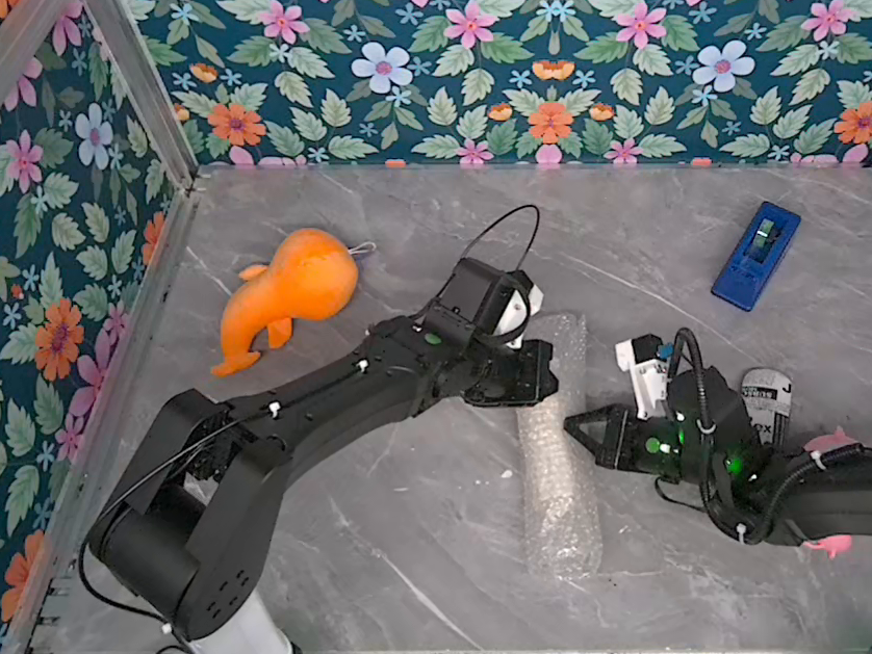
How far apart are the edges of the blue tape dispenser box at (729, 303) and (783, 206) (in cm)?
16.7
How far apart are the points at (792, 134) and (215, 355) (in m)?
0.923
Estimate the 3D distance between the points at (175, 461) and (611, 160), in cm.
90.3
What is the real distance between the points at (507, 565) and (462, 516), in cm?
7.6
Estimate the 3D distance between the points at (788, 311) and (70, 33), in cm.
102.1
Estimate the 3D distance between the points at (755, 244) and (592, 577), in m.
0.503
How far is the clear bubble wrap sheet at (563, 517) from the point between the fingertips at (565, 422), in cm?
10.7
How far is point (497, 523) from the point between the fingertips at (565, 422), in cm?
14.0
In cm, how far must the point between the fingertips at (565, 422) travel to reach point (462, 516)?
16.2
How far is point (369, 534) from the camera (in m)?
0.872
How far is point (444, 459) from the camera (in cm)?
92.6
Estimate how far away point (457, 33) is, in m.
1.079
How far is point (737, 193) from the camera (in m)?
1.209
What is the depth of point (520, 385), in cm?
79.0
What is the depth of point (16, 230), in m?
0.877
